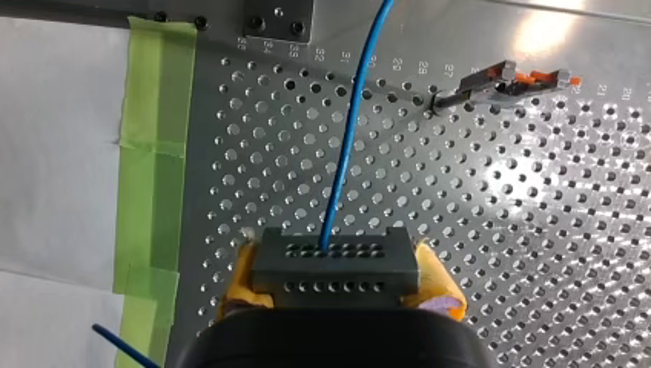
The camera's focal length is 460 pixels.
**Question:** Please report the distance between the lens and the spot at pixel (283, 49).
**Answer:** Approximately 35.4 cm.

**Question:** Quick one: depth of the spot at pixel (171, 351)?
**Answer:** Approximately 38.3 cm.

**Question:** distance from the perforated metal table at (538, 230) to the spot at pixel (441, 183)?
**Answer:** Approximately 8.8 cm.

